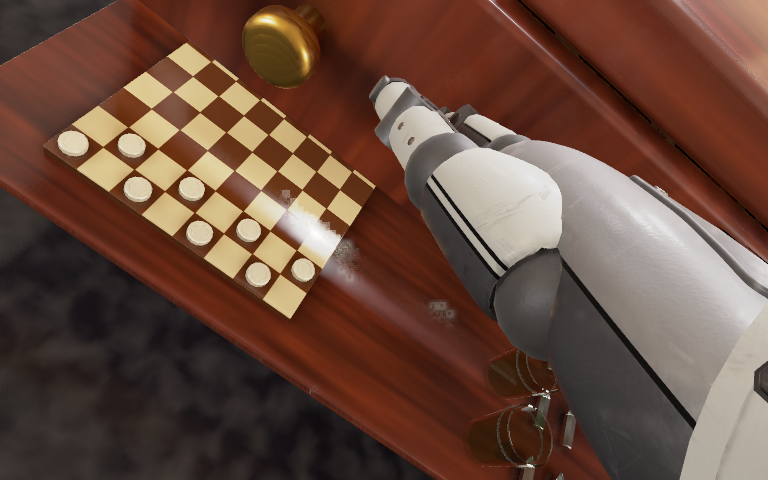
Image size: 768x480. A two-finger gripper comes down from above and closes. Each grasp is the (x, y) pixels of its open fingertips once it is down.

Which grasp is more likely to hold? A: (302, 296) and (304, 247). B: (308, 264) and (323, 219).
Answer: A

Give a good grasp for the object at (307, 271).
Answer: [[287, 257], [316, 285]]

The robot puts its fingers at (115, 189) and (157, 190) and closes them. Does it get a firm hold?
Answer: Yes

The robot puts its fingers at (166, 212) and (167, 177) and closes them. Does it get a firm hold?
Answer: No

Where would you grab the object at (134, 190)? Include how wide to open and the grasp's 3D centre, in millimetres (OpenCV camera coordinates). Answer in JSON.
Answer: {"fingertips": [[112, 185], [161, 196]], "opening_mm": 49, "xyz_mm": [-271, -54, 554]}

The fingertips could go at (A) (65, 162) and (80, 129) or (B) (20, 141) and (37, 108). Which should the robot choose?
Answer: A

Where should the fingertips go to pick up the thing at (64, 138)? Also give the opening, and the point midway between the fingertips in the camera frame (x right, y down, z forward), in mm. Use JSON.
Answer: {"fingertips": [[44, 142], [100, 148]], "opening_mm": 51, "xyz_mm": [-334, -102, 541]}

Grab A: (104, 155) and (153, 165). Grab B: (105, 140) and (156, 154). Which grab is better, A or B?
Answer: B

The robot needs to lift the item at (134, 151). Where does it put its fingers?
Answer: [[107, 141], [155, 152]]

